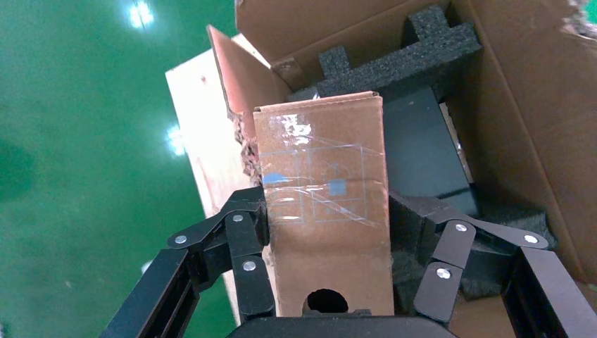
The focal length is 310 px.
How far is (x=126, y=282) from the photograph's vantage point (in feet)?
1.87

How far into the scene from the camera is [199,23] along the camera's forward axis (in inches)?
20.11

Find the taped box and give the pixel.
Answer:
(324, 183)

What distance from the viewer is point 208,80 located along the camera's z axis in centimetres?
50.4
